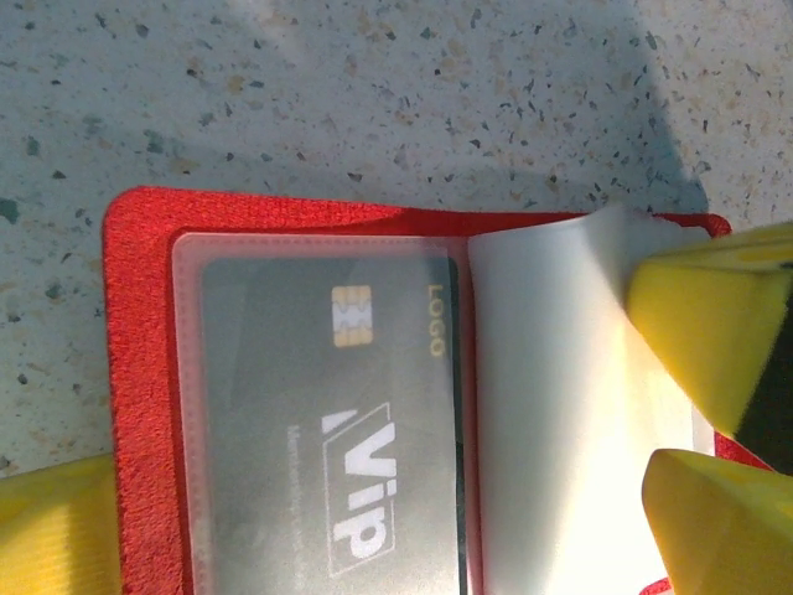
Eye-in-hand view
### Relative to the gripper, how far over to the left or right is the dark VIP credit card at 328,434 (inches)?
0.5 inches left

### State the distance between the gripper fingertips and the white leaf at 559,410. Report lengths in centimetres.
3.6 centimetres

